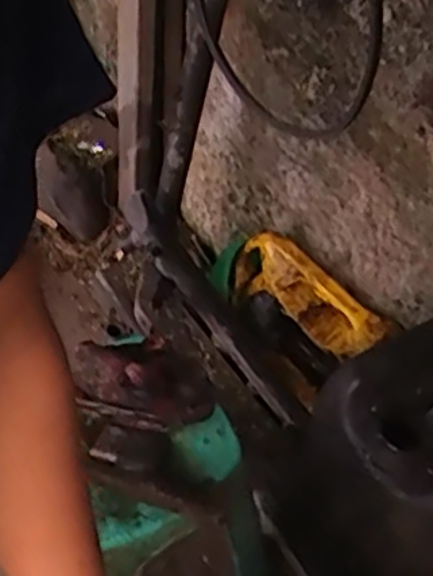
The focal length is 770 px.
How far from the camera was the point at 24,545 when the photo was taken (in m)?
0.445

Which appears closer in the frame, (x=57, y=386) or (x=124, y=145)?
(x=57, y=386)

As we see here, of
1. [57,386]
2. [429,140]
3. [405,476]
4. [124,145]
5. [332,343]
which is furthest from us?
[124,145]

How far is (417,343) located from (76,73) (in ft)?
2.644

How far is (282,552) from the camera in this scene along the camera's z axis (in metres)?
1.193

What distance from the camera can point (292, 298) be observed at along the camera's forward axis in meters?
1.253

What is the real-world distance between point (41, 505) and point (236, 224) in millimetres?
1058

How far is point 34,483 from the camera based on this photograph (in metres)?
0.440

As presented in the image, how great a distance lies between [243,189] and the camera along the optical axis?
1375 mm

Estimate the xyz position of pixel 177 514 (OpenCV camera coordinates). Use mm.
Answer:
(-45, 249, 878)

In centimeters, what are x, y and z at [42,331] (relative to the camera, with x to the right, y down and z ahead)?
(-9.6, 2.4, 42.3)

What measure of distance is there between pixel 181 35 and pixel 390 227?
17.96 inches

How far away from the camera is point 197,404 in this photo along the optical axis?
0.933 meters

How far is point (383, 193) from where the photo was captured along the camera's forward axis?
3.592 feet

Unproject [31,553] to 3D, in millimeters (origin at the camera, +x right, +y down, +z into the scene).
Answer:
(-106, 151, 446)

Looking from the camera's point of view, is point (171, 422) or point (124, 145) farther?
point (124, 145)

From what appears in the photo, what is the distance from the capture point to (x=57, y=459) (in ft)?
1.455

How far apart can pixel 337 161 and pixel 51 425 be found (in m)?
0.791

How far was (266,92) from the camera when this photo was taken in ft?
3.845

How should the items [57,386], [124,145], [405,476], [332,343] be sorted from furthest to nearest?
[124,145], [332,343], [405,476], [57,386]

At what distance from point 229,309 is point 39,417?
91.3 cm

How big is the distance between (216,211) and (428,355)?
0.599 meters

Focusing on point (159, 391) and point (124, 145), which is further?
point (124, 145)
